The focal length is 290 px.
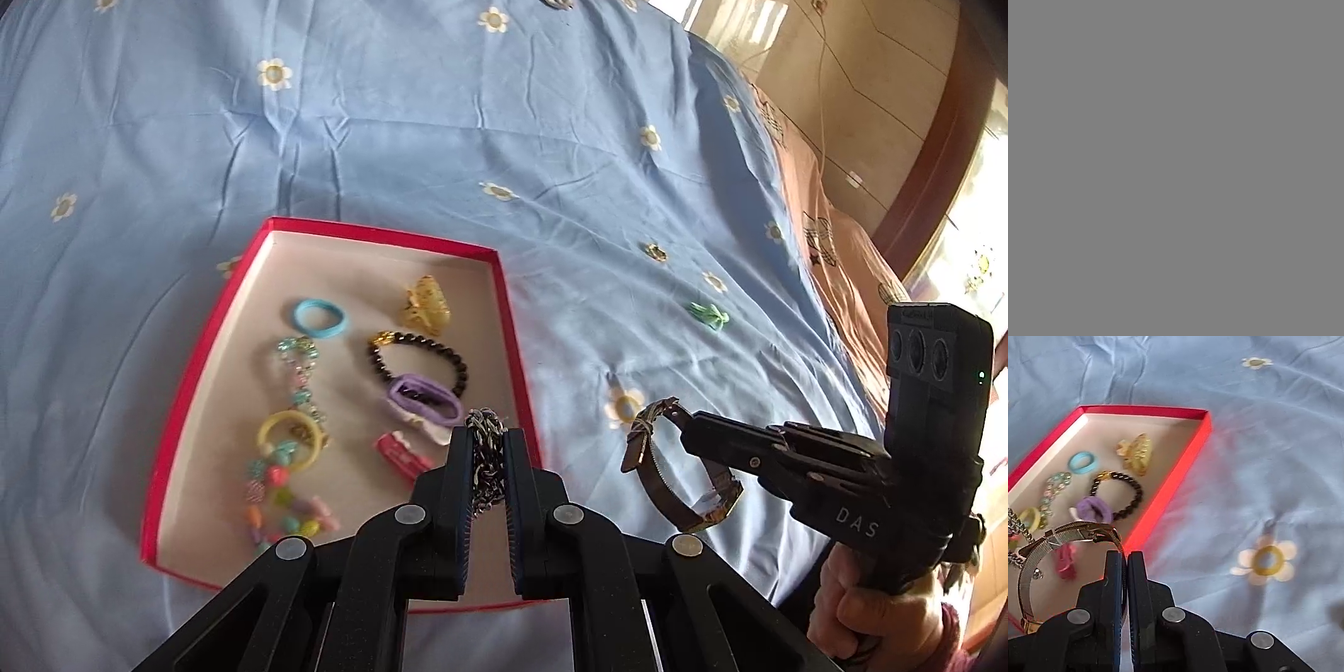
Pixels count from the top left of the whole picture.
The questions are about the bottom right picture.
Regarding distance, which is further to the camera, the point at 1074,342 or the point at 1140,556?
the point at 1074,342

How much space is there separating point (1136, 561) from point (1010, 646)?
0.197 ft

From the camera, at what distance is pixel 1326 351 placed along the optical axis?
13.66 inches

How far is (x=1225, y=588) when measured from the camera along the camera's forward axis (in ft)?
0.671

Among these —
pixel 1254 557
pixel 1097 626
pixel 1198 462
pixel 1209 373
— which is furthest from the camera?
pixel 1209 373

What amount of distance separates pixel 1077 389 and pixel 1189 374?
241mm

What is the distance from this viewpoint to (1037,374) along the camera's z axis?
54.7 cm

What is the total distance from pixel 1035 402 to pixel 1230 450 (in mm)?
468

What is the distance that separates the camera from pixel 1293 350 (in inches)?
14.46

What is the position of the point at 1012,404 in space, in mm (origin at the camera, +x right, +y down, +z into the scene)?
(-384, -238, 575)

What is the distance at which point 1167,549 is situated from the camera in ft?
0.782

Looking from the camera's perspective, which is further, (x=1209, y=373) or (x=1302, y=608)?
(x=1209, y=373)

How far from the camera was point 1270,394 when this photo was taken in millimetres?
328

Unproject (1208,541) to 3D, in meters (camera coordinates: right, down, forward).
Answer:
(0.027, 0.031, 0.236)

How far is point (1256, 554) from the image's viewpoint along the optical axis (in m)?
0.218

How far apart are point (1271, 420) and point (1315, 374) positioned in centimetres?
12.5

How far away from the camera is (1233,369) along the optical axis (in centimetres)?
38.5
